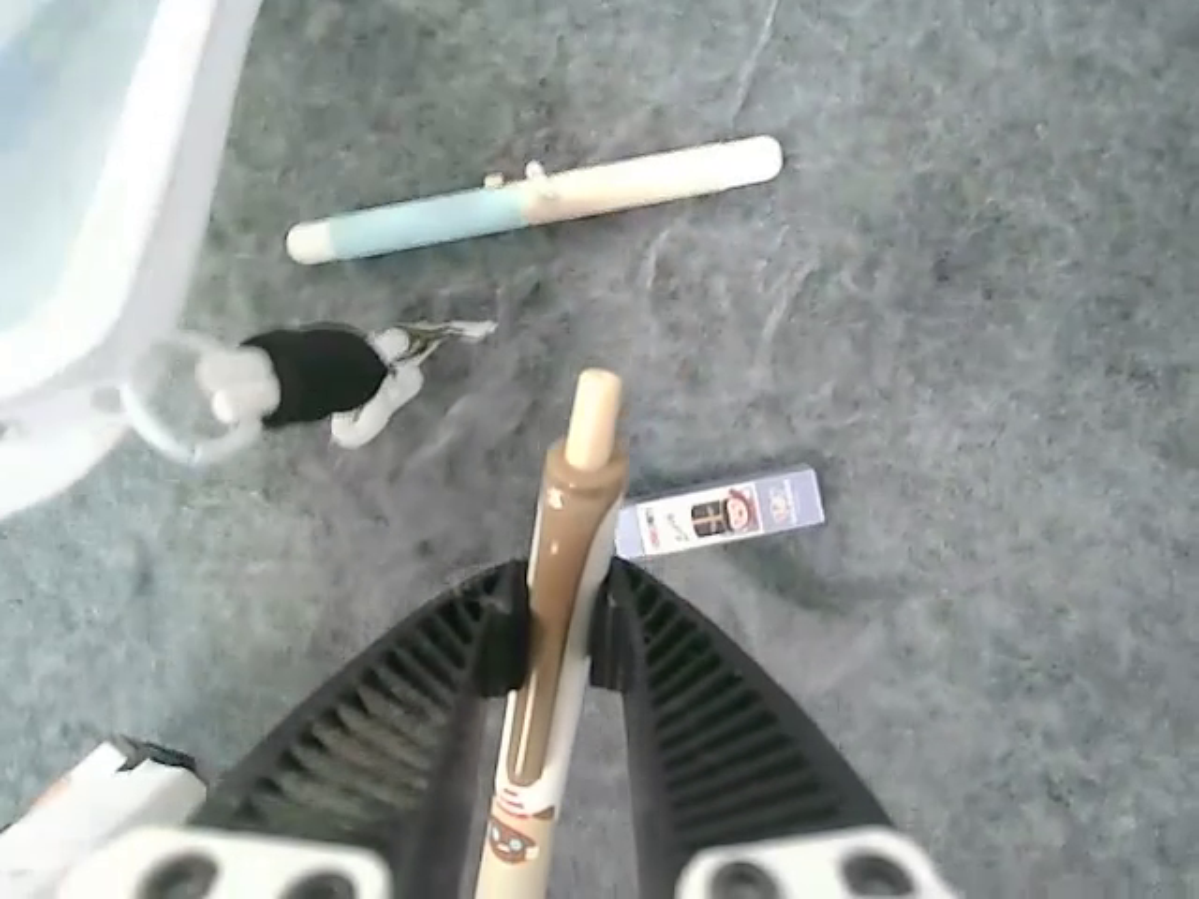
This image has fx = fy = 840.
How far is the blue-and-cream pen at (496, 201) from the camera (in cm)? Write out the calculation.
True size: about 14.4 cm
Endpoints: (284, 240), (782, 149)
Size in pixels = sqrt((782 - 284)^2 + (240 - 149)^2) = 506 px
Distance from the camera = focal length * true size / size in pixels = 840 * 14.4 / 506 = 23.9 cm
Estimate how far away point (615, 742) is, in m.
0.27
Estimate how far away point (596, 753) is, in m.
0.27
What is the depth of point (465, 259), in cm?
25.0
